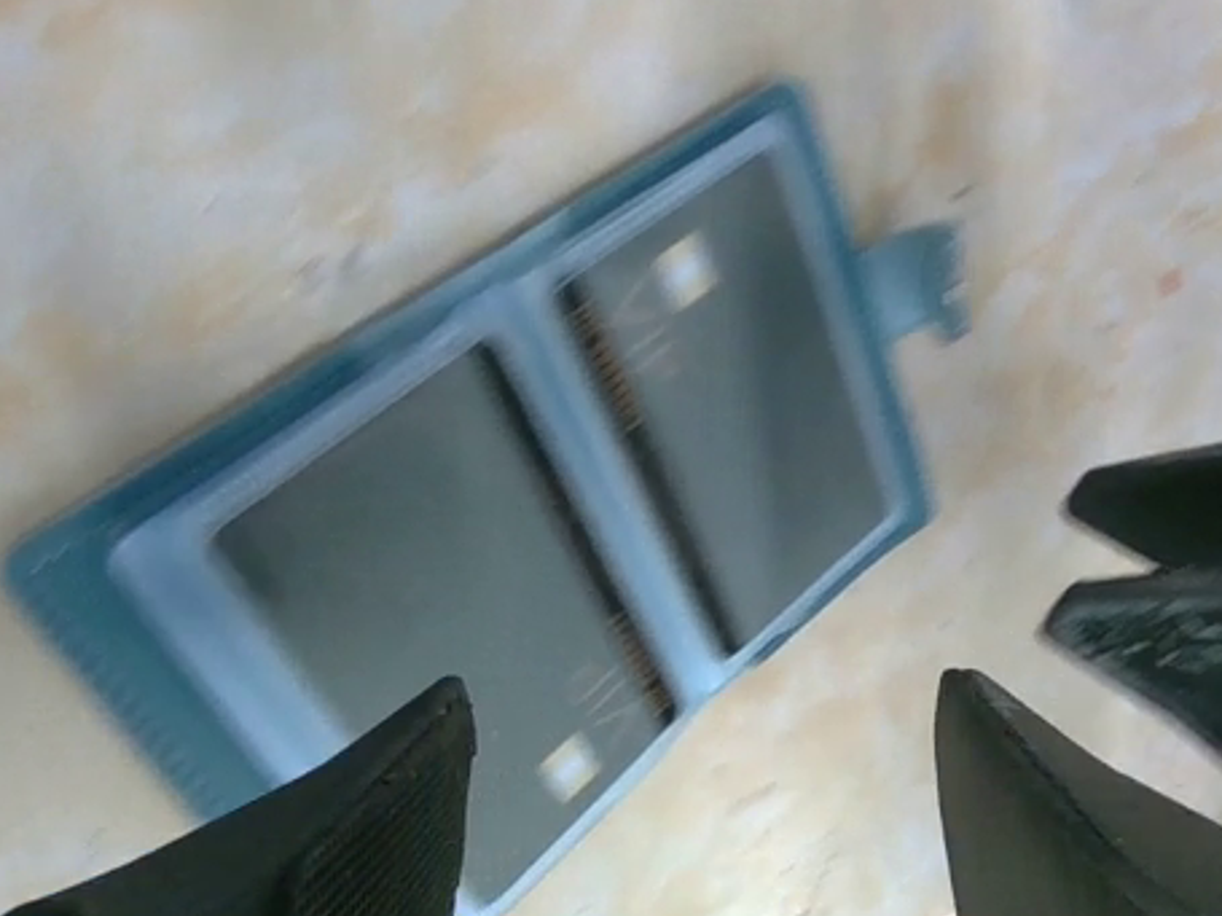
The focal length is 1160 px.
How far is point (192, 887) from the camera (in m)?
0.082
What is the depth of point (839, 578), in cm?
25.2
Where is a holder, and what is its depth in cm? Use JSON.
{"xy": [495, 495], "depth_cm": 18.2}
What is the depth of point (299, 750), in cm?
17.4
